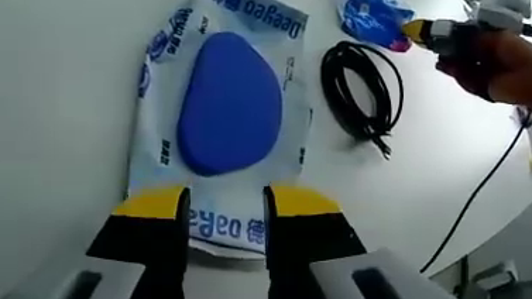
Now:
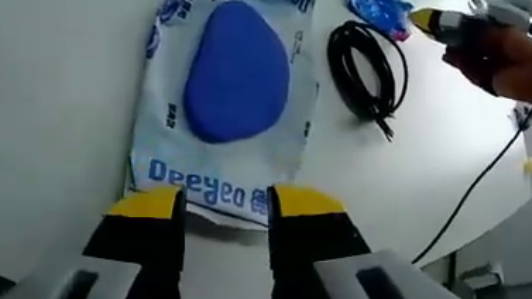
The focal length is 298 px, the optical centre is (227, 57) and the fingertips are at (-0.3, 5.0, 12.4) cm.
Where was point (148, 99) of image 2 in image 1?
[142, 137]
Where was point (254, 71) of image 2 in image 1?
[246, 101]
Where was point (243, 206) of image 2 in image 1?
[240, 237]
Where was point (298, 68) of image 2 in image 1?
[291, 95]
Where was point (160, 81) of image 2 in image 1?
[152, 118]
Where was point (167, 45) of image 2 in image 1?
[158, 83]
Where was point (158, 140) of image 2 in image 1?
[153, 177]
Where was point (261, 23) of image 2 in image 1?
[252, 52]
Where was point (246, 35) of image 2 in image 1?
[236, 66]
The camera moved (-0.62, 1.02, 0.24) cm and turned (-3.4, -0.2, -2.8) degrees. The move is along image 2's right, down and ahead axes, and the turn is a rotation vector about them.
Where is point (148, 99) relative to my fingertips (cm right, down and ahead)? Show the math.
Match in image 1: (142, 137)
Lens distortion: too large to triangulate
Depth by eye: about 16.4 cm
Right of the camera: about -4.5 cm
Down from the camera: about 2.4 cm
From the fingertips = (right, down, depth) - fingertips = (-4.5, 2.4, 16.4) - (-0.3, 5.0, 12.4) = (-4.2, -2.6, 4.0) cm
Between the fingers? no
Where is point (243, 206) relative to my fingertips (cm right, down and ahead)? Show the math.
Match in image 1: (240, 237)
Lens distortion: too large to triangulate
Depth by eye: about 15.1 cm
Right of the camera: about 0.9 cm
Down from the camera: about 8.4 cm
From the fingertips = (right, down, depth) - fingertips = (0.9, 8.4, 15.1) - (-0.3, 5.0, 12.4) = (1.2, 3.4, 2.7) cm
Between the fingers? no
